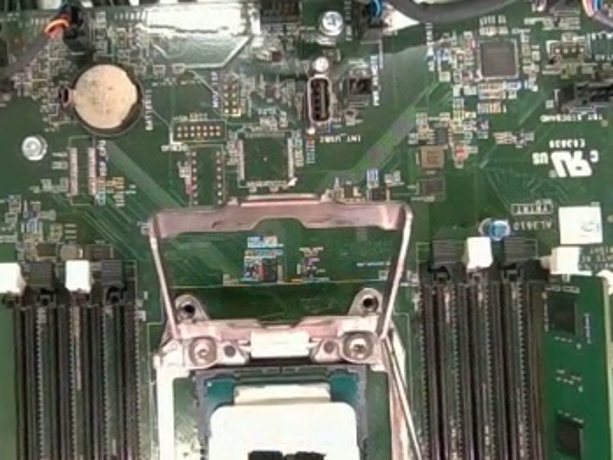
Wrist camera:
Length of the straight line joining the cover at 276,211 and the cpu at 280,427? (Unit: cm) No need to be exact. It comes to 6 centimetres.
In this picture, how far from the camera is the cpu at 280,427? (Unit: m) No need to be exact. I'd say 0.20 metres.
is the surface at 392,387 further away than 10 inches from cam no
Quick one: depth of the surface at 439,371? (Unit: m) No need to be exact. Looks like 0.22 metres.
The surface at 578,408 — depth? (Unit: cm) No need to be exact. Close to 20 centimetres.
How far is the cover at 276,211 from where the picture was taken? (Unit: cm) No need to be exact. It's about 21 centimetres away.
